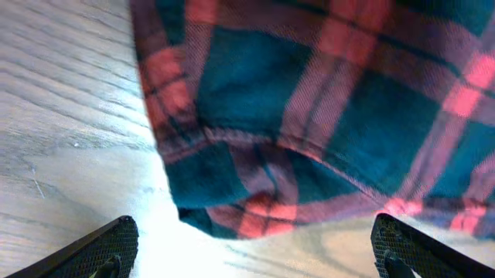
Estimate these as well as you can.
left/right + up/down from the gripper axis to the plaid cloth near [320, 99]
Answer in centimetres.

3.6 centimetres to the right and 3.5 centimetres up

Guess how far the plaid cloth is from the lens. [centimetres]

12.5 centimetres

